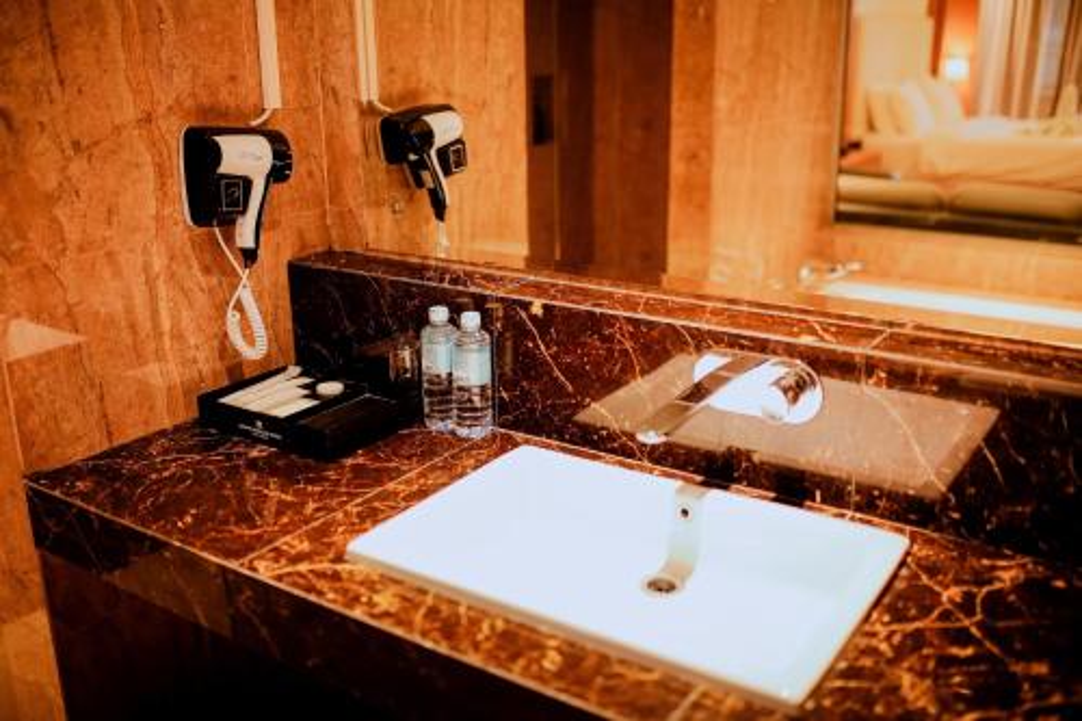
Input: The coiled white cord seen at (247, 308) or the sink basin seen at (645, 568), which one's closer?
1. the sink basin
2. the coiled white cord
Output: 1.
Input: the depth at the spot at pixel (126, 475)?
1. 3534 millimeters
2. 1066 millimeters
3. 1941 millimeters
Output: 3.
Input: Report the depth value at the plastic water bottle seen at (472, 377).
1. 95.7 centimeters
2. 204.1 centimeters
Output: 2.
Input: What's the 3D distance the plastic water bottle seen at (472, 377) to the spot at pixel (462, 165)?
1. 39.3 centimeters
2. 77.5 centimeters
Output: 1.
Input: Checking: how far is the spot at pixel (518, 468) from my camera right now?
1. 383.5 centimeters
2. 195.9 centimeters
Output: 2.
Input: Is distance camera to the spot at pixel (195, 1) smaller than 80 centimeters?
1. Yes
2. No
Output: 2.
